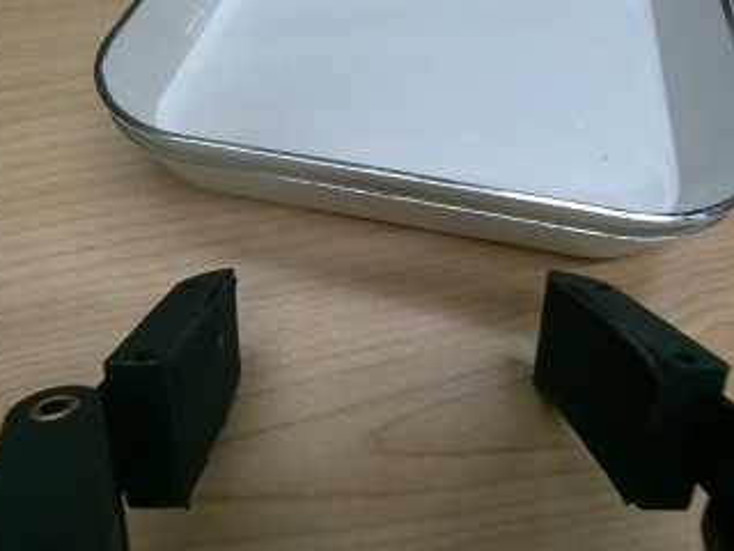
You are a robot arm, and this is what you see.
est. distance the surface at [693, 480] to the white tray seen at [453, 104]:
113 mm
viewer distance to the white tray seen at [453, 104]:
149 mm
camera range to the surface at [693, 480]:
71 mm
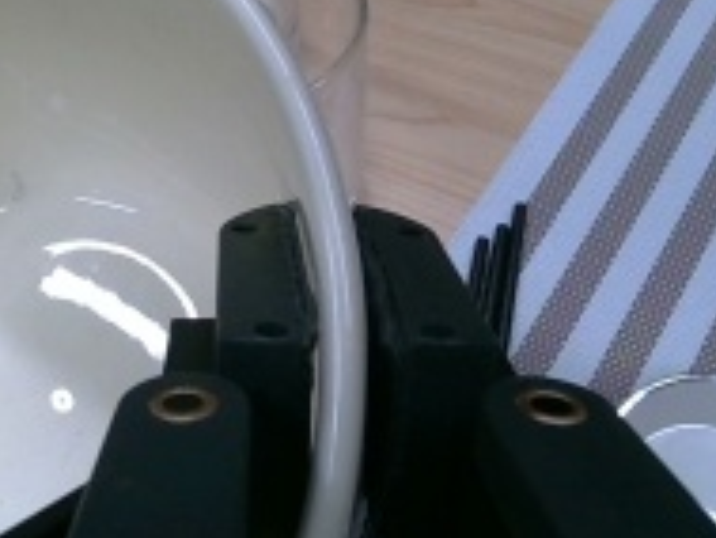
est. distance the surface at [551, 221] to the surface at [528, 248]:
13 mm
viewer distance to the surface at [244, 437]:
67 mm
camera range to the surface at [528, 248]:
284 mm
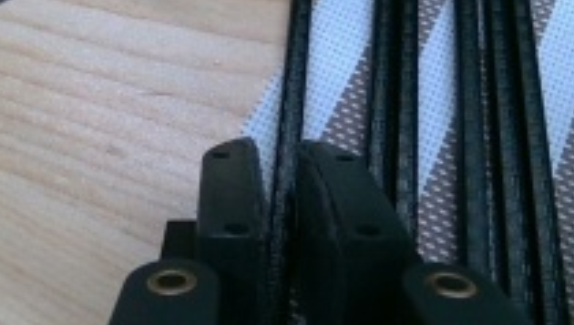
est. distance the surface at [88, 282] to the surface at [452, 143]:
77 mm
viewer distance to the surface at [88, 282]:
106 mm
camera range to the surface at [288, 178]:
100 mm
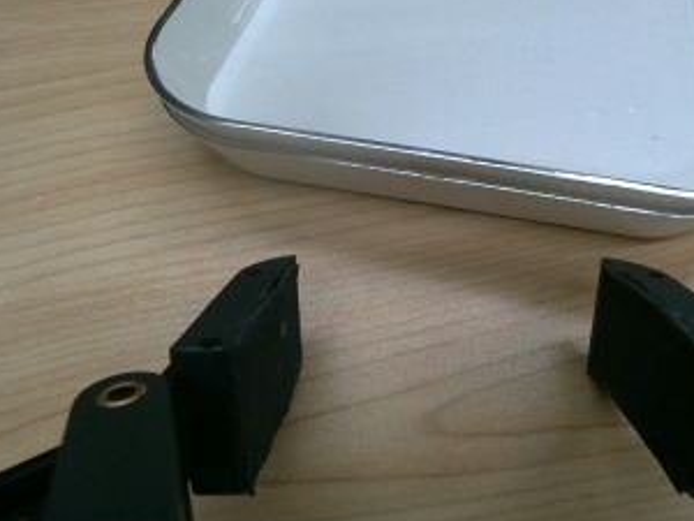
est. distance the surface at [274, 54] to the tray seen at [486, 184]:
89 mm
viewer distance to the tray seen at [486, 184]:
105 mm
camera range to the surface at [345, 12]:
167 mm
